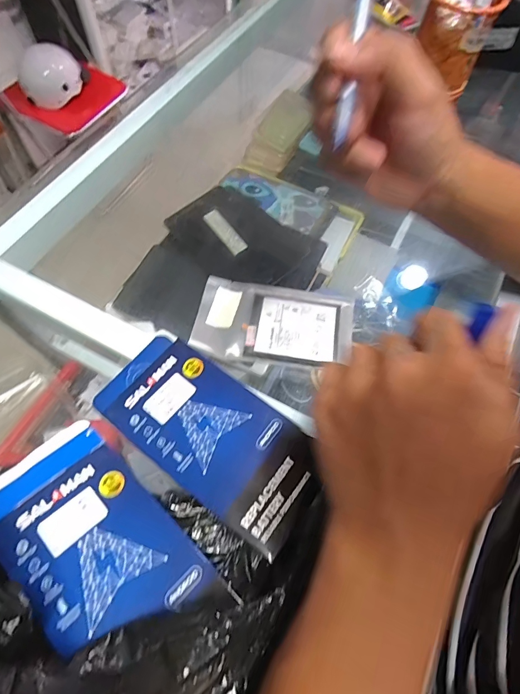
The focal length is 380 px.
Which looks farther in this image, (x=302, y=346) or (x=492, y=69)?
(x=492, y=69)

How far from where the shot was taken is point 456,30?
1.368ft

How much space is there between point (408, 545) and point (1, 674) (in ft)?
0.607

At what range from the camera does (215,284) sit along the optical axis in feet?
1.166

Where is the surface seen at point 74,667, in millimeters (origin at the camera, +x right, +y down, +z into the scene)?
(-92, 160, 188)

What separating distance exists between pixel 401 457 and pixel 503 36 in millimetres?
583

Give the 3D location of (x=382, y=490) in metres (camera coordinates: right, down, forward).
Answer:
(0.052, 0.061, 0.160)

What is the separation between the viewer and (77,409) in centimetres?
54.1

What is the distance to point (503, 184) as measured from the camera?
0.271 metres

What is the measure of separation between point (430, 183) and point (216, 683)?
315mm

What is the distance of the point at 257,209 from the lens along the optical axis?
61.5 centimetres

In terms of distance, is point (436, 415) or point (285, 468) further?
point (285, 468)

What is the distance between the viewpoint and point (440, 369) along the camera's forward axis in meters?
0.154

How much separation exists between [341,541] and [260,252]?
1.655 feet

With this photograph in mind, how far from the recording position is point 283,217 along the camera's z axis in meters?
0.661

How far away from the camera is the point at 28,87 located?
4.207 feet

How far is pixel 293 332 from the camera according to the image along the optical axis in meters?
0.333

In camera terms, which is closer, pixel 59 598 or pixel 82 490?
pixel 59 598

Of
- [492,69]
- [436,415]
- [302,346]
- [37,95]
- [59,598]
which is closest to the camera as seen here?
[436,415]

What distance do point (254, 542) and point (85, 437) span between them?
0.456ft

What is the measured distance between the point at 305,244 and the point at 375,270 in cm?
15.4

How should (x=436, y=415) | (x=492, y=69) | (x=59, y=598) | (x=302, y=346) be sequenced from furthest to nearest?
(x=492, y=69), (x=302, y=346), (x=59, y=598), (x=436, y=415)

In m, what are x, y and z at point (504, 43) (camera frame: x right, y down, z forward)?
(0.310, -0.384, 0.481)
